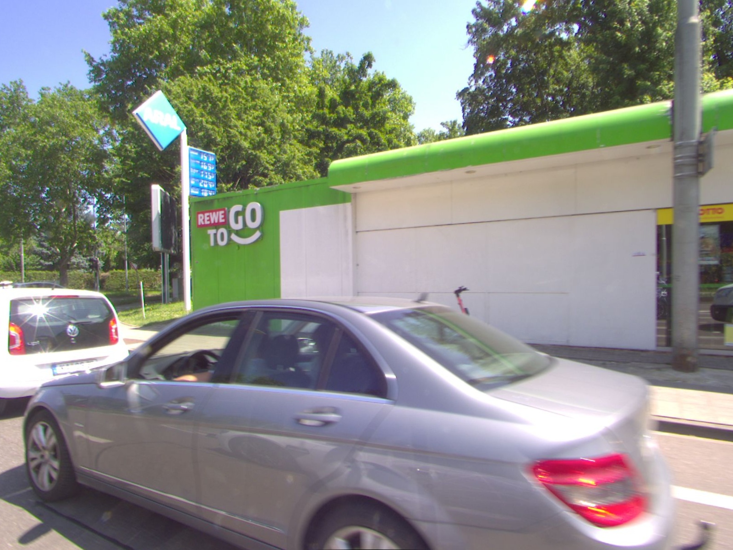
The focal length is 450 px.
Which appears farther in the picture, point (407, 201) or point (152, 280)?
point (152, 280)

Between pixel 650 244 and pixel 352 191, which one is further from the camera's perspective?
pixel 352 191

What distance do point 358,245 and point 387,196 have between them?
1.36 m

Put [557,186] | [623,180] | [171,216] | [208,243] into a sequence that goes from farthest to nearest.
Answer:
1. [171,216]
2. [208,243]
3. [557,186]
4. [623,180]

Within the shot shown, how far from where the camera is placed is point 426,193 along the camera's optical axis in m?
10.0

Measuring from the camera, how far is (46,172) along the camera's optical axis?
3637 cm

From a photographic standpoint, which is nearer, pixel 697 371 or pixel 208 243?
pixel 697 371

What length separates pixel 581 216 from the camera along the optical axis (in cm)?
843

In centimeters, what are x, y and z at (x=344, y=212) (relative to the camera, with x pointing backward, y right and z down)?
(-1094, -55, -145)

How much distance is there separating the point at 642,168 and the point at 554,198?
4.91ft

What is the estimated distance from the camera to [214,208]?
13.3m

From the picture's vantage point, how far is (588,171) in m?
8.34

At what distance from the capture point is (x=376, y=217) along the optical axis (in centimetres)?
1069

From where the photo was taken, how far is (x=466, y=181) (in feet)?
31.3

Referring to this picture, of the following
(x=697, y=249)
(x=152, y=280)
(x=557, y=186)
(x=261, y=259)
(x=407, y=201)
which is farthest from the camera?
(x=152, y=280)

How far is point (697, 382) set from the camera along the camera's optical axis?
6.22 m

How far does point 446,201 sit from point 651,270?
4036 millimetres

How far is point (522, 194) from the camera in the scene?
8945mm

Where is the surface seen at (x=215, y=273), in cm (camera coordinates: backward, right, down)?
(-1336, -450, -5)

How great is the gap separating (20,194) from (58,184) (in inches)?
121

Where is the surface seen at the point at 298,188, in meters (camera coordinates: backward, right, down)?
(-11.68, -1.78, -2.15)

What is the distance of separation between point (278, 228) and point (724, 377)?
9717 millimetres

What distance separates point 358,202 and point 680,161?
6481mm
